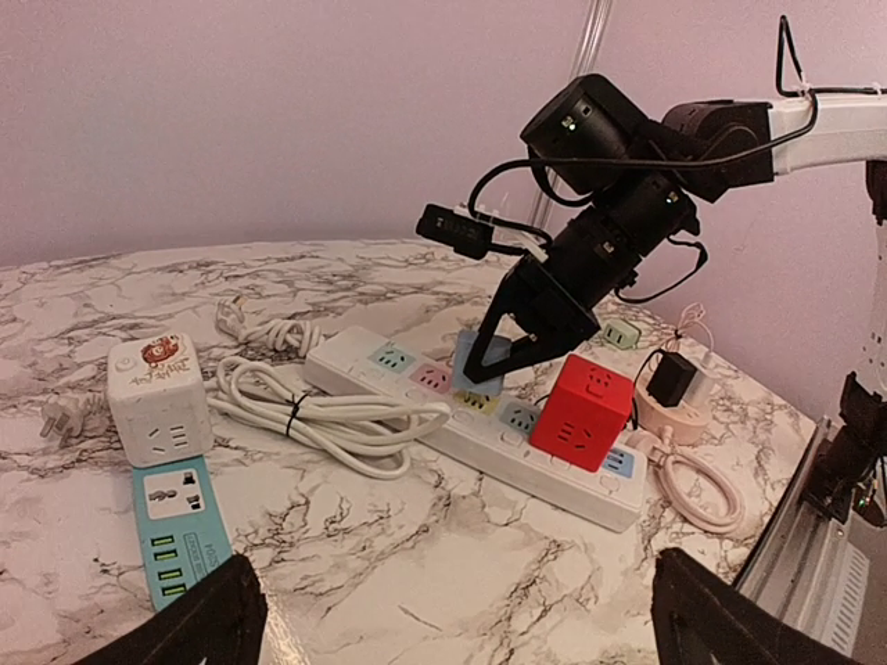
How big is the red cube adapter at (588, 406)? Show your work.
Real span ≈ 8.0 cm
Edges: (564, 460), (606, 368)
Span in the image = √((606 − 564)² + (460 − 368)²) = 101 px
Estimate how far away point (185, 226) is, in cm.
59.2
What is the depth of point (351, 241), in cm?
74.4
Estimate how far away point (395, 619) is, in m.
0.230
